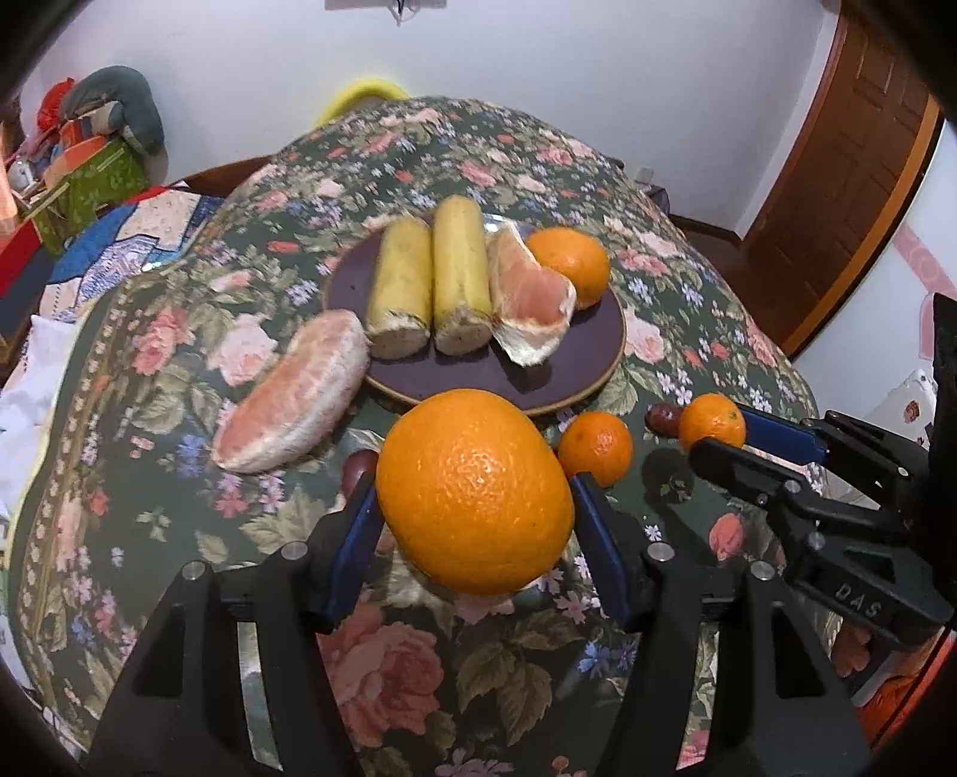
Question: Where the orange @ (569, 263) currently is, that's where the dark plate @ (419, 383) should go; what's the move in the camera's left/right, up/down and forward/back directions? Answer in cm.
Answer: Right by 8.5 centimetres; up by 7.3 centimetres; forward by 2.1 centimetres.

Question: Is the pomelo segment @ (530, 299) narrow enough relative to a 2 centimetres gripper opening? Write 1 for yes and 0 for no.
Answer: 0

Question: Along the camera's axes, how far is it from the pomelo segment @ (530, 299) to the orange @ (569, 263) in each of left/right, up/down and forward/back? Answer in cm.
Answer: Right by 2.8 centimetres; up by 2.9 centimetres; forward by 2.1 centimetres.

